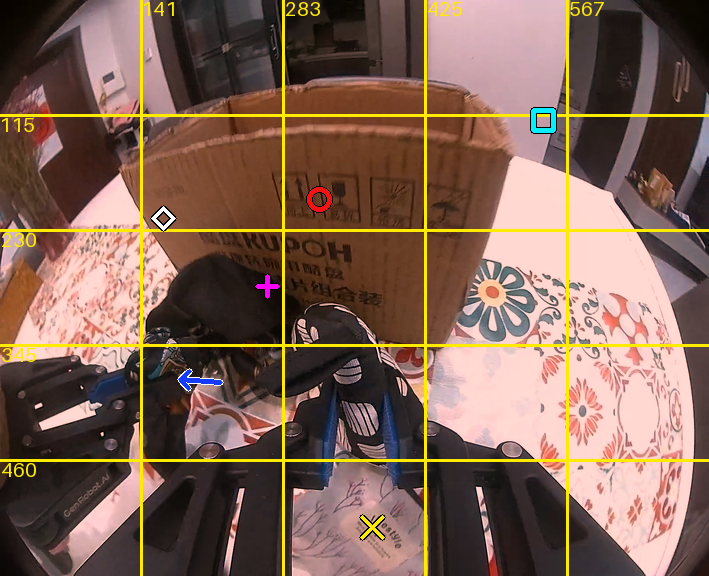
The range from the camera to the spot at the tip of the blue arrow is 12.5 centimeters.
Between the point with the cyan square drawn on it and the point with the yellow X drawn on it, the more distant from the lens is the point with the cyan square drawn on it.
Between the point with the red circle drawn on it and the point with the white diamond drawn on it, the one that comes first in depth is the point with the red circle drawn on it.
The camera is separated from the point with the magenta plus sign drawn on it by 15.8 centimeters.
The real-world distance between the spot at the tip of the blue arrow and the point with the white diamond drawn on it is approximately 10.7 centimeters.
